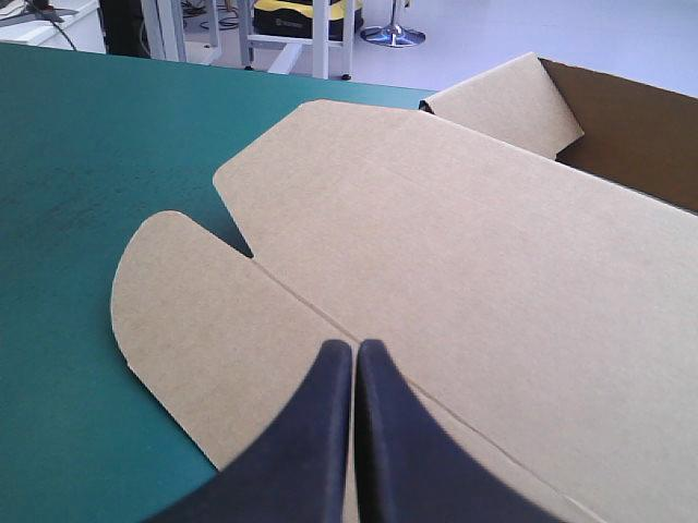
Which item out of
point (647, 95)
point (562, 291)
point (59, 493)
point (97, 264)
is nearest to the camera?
point (59, 493)

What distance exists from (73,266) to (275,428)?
1.230 ft

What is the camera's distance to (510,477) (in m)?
0.25

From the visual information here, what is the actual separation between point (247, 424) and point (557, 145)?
15.48 inches

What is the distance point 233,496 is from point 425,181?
333mm

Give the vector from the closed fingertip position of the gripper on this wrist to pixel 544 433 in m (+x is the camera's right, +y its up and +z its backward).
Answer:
(0.094, -0.063, -0.139)

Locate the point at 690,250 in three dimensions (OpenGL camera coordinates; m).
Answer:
(0.196, -0.008, -0.310)

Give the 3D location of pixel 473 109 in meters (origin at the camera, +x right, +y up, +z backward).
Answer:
(0.111, 0.111, -0.472)

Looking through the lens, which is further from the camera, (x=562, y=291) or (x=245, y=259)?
(x=245, y=259)

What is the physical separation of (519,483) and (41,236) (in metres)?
0.39

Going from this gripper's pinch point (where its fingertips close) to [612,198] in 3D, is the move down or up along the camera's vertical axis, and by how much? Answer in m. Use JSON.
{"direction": "up", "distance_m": 0.056}

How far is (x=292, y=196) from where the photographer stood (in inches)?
15.67

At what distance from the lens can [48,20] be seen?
120.3cm

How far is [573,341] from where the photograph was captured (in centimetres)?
28.9

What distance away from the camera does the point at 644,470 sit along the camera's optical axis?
0.24 meters

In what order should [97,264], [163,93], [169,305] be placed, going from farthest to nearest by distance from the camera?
[163,93]
[97,264]
[169,305]

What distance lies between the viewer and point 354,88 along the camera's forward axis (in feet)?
2.38

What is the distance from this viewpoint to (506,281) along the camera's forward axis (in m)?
0.32

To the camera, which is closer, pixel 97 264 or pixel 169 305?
pixel 169 305

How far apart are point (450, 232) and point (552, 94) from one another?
0.889ft

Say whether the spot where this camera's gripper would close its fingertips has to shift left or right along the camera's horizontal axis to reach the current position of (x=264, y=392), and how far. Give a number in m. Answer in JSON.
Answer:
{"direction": "left", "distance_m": 0.047}

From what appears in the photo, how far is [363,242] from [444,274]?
5.9 centimetres

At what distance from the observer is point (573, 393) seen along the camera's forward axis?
0.891 feet

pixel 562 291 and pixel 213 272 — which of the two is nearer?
pixel 562 291

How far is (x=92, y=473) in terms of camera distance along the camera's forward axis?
10.83 inches

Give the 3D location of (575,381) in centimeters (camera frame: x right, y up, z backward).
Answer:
(11.6, -7.4, -27.5)

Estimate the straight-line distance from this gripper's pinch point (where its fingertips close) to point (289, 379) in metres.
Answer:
0.19
